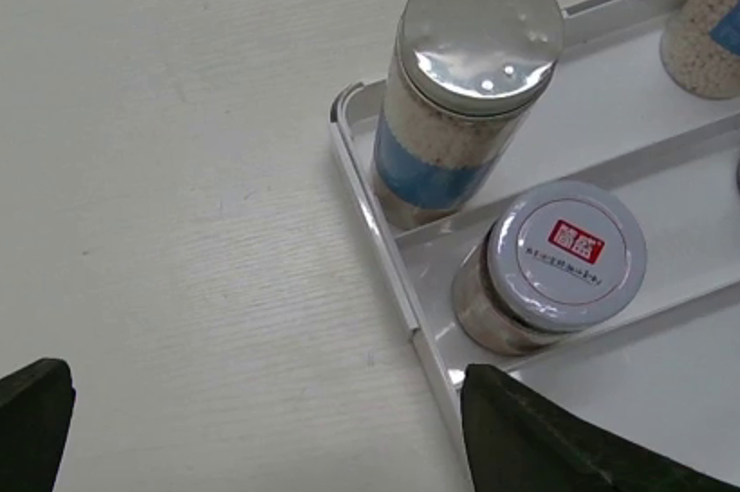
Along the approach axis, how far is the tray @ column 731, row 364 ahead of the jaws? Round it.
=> 12 cm
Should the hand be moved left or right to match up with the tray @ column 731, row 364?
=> right
